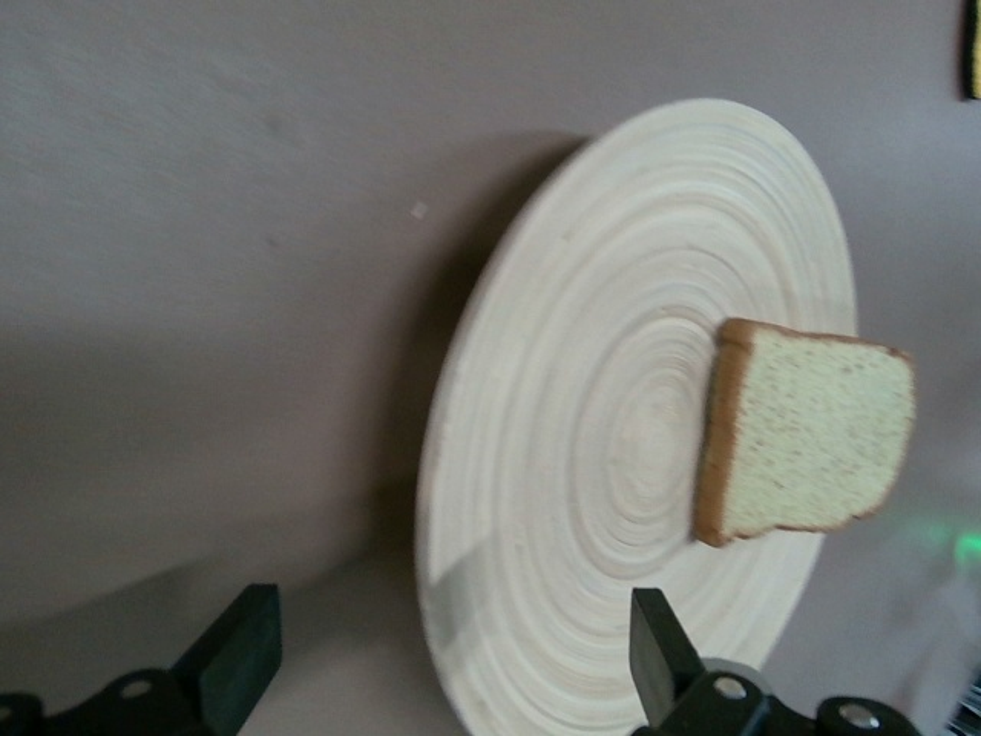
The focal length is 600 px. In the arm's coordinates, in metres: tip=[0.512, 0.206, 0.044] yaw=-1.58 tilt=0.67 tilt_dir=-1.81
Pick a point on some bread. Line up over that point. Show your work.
Bread: at (813, 410)
Spot straight below the gripper: (435, 580)
Error right in the image ≈ 0.235 m
Error up in the image ≈ 0.005 m
Image right, in the arm's axes = (cos(yaw), sin(yaw)) = (cos(-1.58), sin(-1.58)) = (-0.009, -1.000)
Image up, in the arm's axes = (-sin(yaw), cos(yaw)) = (1.000, -0.009)
Move = error right · image right + error up · image up = 0.235 · (-0.009, -1.000) + 0.005 · (1.000, -0.009) = (0.003, -0.235) m
Goal = tip + move = (0.512, 0.206) + (0.003, -0.235) = (0.515, -0.029) m
Distance to move = √(0.003² + (-0.235)²) = 0.235 m
Lined up already (within 0.02 m)? 0.235 ≥ 0.02, so no
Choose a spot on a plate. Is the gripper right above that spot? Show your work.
Plate: at (693, 218)
Spot straight below the gripper: (435, 580)
Error right in the image ≈ 0.152 m
Error up in the image ≈ 0.103 m
Image right, in the arm's axes = (cos(yaw), sin(yaw)) = (cos(-1.58), sin(-1.58)) = (-0.009, -1.000)
Image up, in the arm's axes = (-sin(yaw), cos(yaw)) = (1.000, -0.009)
Move = error right · image right + error up · image up = 0.152 · (-0.009, -1.000) + 0.103 · (1.000, -0.009) = (0.102, -0.153) m
Goal = tip + move = (0.512, 0.206) + (0.102, -0.153) = (0.614, 0.053) m
Distance to move = √(0.102² + (-0.153)²) = 0.184 m
Lined up (within 0.02 m)? 0.184 ≥ 0.02, so no
